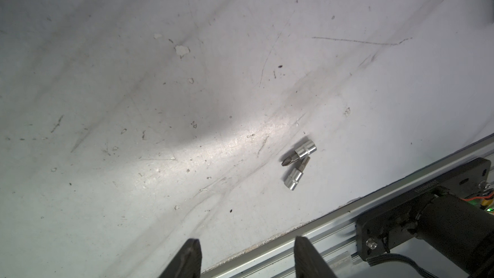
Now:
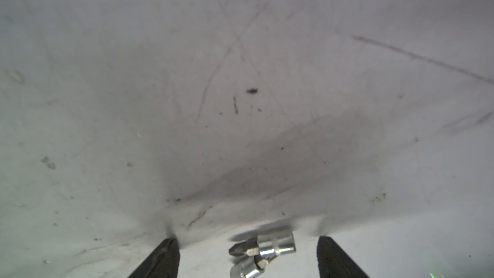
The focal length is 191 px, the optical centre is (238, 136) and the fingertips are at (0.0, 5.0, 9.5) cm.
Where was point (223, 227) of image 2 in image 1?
[275, 150]
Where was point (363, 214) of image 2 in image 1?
[343, 123]
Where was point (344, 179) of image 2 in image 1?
[327, 103]
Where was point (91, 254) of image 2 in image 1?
[203, 192]
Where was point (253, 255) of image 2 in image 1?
[296, 160]
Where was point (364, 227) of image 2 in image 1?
[347, 132]
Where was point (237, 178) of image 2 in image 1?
[279, 113]
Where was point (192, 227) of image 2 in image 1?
[260, 154]
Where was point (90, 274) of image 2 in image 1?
[200, 214]
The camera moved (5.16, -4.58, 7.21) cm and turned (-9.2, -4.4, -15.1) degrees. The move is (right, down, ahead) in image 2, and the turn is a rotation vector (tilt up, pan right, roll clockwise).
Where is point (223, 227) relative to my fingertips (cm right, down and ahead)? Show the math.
In image 1: (275, 150)
Lens distortion: small
Corrected for the turn = (275, 150) rotated by (9.2, 4.4, 15.1) degrees = (289, 131)
Disparity in y = 131 - 227 = -96 px
Pixels from centre = 131 - 136 = -5 px
Depth = (focal length × move down - pixels from centre × move ahead) / disparity = (191 × (-4.58) - (-5) × 7.21) / (-96) = (-874.78 - (-36.05)) / (-96) = -838.73 / (-96) = 8.7 cm
Right of the camera ≈ -0.7 cm
Down from the camera ≈ 3.9 cm
From the fingertips = (right, down, depth) - fingertips = (-0.7, 3.9, 8.7) - (0.0, 5.0, 9.5) = (-0.7, -1.1, -0.8) cm
Between the fingers? maybe
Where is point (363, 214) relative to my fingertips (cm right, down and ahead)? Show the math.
In image 1: (343, 123)
Lens distortion: small, but non-square pixels can throw off triangulation
Depth ≈ 9.2 cm
Right of the camera ≈ 6.0 cm
Down from the camera ≈ 3.5 cm
From the fingertips = (right, down, depth) - fingertips = (6.0, 3.5, 9.2) - (0.0, 5.0, 9.5) = (6.0, -1.5, -0.3) cm
Between the fingers? no
